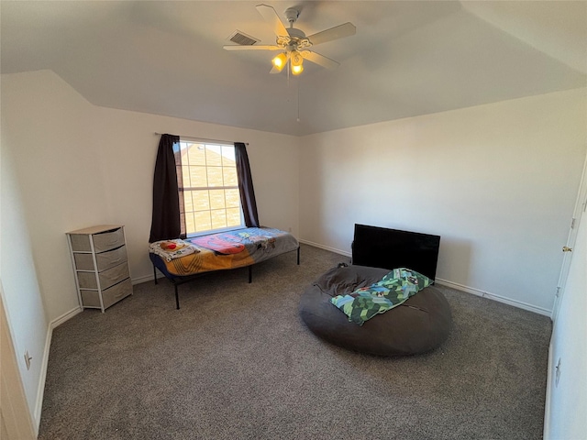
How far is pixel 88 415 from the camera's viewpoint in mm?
1505

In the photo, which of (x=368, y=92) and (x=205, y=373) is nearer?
(x=205, y=373)

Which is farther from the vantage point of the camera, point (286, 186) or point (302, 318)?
point (286, 186)

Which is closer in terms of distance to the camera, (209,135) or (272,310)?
(272,310)

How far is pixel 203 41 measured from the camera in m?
2.21

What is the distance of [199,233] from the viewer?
3.93 metres

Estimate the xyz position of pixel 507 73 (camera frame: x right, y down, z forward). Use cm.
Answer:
(199, -136, 225)

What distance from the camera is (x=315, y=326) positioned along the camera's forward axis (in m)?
2.18

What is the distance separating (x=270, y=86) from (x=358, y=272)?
2588mm

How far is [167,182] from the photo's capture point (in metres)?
3.41

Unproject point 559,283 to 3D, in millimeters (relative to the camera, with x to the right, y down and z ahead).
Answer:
(2686, 645, 2445)

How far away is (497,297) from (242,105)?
4082 mm

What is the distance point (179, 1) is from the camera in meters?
1.73

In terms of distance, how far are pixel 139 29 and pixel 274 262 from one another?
10.7 ft

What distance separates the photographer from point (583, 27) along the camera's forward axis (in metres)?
1.60

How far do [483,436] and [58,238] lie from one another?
3.78 meters

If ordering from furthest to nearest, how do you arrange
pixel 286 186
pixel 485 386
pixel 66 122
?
pixel 286 186, pixel 66 122, pixel 485 386

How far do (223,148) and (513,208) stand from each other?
13.3 ft

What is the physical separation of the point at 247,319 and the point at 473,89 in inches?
133

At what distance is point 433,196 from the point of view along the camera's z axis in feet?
10.7

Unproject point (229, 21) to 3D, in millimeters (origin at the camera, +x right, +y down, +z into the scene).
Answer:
(-511, -1591, 1938)

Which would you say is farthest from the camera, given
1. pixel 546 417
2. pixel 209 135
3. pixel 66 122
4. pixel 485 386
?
pixel 209 135

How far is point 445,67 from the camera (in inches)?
92.4
